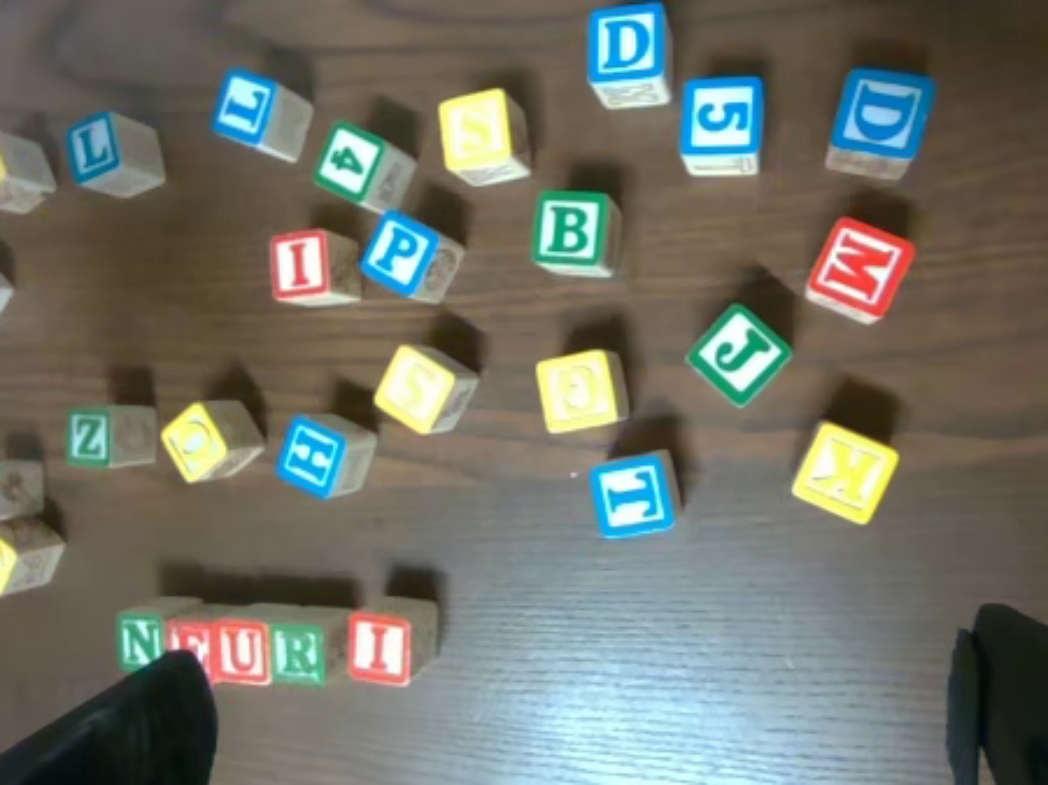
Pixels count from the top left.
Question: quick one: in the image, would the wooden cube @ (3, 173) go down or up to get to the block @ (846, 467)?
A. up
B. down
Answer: B. down

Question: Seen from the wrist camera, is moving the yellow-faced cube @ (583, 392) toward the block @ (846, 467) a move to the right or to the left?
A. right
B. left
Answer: A. right

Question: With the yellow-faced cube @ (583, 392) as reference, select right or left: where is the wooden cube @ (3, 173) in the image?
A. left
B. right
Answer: A. left

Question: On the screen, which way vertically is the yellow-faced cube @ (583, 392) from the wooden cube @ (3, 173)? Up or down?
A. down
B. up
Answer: A. down

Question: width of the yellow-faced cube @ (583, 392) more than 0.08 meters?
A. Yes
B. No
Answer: B. No

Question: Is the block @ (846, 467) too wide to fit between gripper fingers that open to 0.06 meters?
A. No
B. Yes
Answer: A. No

